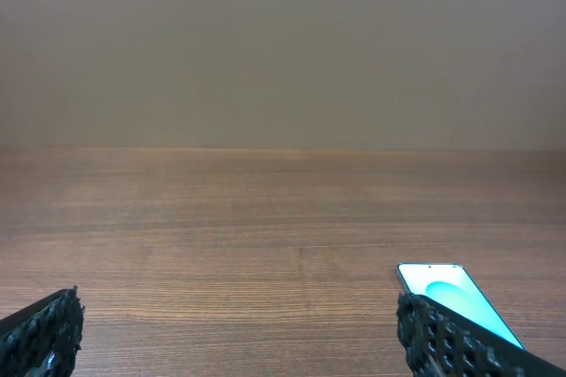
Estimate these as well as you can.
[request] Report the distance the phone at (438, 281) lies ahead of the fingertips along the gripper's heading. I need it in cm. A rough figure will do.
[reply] 19 cm
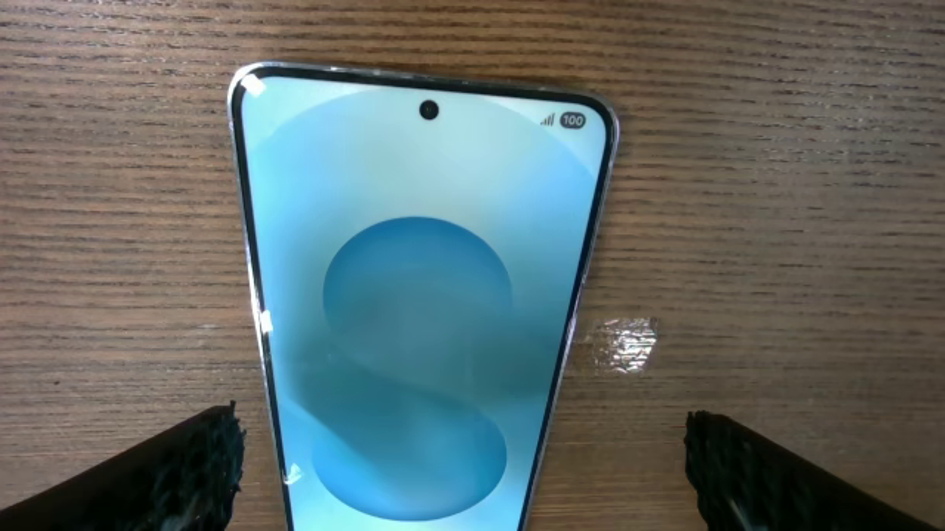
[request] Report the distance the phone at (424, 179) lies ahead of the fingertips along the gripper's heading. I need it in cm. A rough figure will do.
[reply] 2 cm
